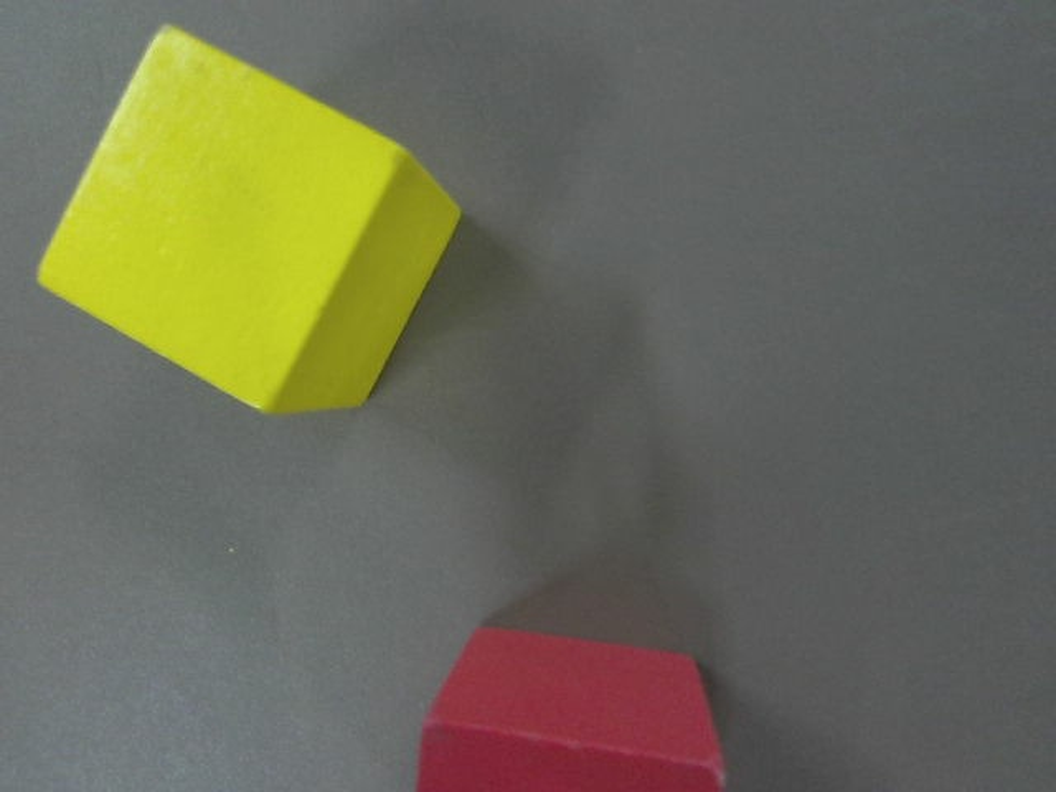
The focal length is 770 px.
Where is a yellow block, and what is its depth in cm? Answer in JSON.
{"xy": [248, 230], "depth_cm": 13.1}
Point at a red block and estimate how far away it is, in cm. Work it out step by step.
Location: (537, 713)
Endpoints: (431, 710), (708, 710)
Size in the image = 708 - 431 = 277 px
Physical size ~ 5.2 cm
Distance from the camera = focal length * physical size / size in the image = 770 * 5.2 / 277 = 14.5 cm
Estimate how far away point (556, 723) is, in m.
0.132
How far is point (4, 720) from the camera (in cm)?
19.3
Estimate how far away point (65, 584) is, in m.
0.190
